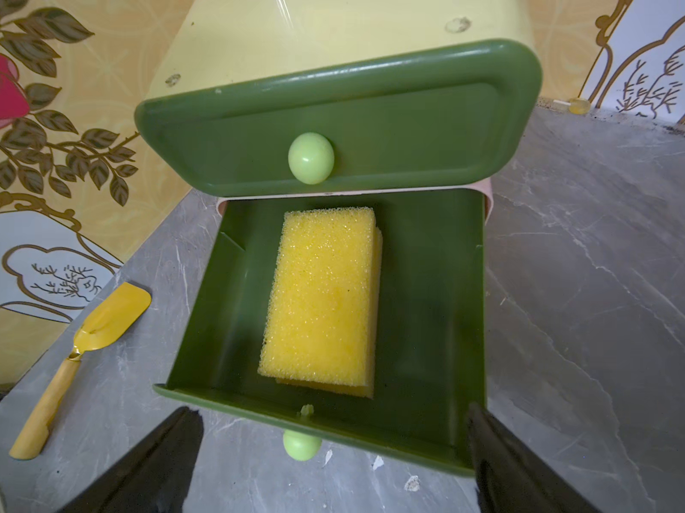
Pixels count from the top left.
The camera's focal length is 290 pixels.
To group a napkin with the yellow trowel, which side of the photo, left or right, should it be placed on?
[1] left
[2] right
1
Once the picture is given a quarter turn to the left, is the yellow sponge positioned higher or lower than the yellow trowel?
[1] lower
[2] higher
2
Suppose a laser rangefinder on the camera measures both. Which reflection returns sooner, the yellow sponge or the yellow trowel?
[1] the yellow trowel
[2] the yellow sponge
2
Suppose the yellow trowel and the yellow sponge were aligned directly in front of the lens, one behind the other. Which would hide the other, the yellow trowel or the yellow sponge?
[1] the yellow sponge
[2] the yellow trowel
1
